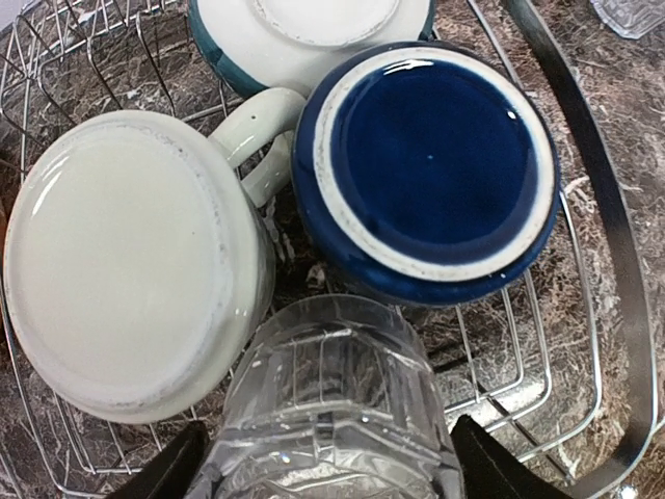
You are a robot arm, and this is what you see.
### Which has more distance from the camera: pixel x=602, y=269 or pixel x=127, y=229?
pixel x=602, y=269

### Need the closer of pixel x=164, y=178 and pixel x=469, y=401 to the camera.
pixel x=164, y=178

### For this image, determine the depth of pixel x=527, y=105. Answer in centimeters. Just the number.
9

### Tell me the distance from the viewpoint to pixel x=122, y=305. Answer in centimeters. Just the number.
9

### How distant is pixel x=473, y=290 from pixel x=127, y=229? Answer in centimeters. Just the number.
10

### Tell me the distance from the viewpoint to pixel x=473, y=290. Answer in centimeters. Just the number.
9

